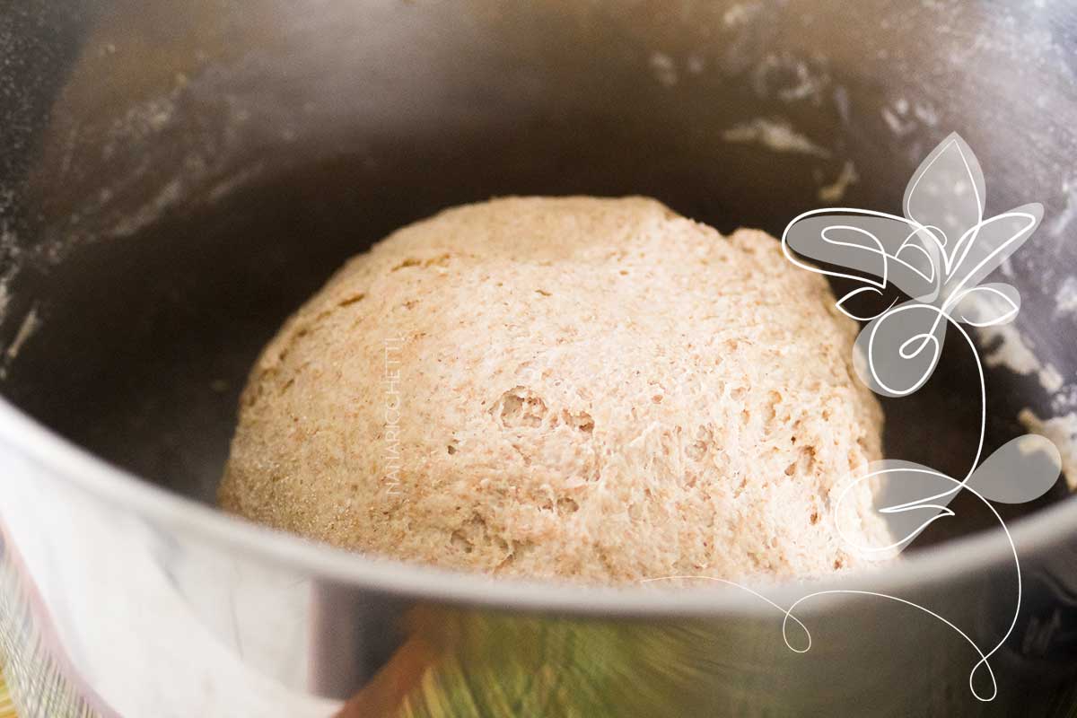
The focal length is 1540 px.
I'd like the distance from the camera to the bread dough @ 564,401. Tell me briefly.
Roughly 37.8 centimetres.
which one is more distant the spot at pixel 638,490 or the spot at pixel 415,135
Answer in a sentence.
The spot at pixel 415,135, it's more distant.
How distant is the spot at pixel 454,348 from the bread dough @ 564,401? Tell me briefly.
Estimated: 3.4 centimetres.
What is the distance between the spot at pixel 415,135 and the spot at pixel 638,490, measured point to point? Tell me briefly.
Approximately 15.5 centimetres.
Estimate the camera's range to the spot at pixel 454,348. Tell me briefly.
Maybe 39.3 centimetres.
how far away is the spot at pixel 90,214 from the camera in this shot
Tell me briefly.
Roughly 43.2 centimetres from the viewpoint.
